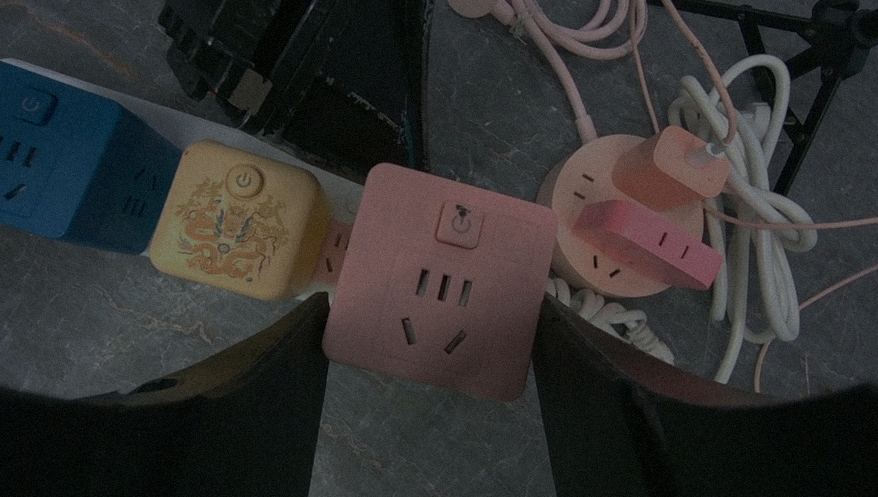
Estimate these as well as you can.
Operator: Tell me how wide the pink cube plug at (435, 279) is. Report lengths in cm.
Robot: 5.7 centimeters
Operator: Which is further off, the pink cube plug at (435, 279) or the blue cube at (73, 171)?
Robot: The blue cube
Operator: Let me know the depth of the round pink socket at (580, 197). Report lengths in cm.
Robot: 26.6 centimeters
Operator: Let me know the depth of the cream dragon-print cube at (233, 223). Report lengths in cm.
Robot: 17.5 centimeters
